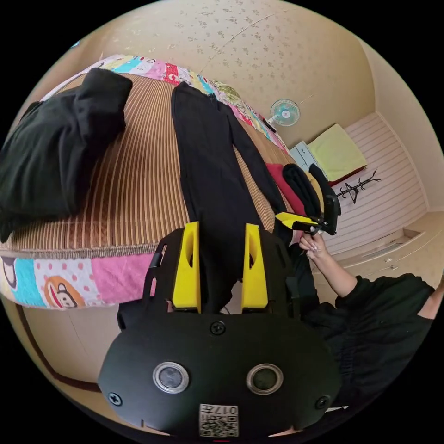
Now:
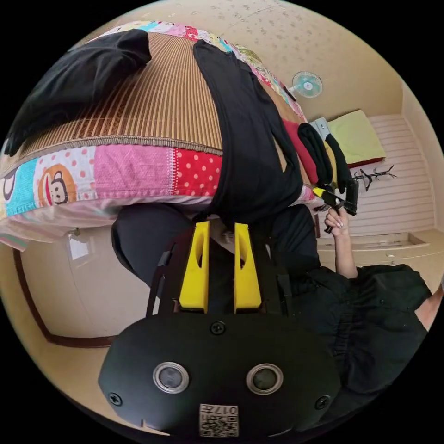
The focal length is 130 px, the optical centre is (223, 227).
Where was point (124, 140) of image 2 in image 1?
[117, 252]
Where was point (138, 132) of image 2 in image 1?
[128, 239]
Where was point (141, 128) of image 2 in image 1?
[130, 232]
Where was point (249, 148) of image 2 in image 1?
[238, 223]
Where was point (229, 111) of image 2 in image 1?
[216, 183]
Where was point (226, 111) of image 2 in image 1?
[212, 184]
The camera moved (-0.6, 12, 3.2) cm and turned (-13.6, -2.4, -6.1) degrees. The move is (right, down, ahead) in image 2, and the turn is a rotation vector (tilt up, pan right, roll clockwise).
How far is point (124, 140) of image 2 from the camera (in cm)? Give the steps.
Same point in image 1: (117, 252)
Lens distortion: too large to triangulate
Depth by eye ≈ 14.5 cm
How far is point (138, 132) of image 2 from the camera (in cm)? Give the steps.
Same point in image 1: (128, 239)
Lens distortion: too large to triangulate
Depth by eye ≈ 15.9 cm
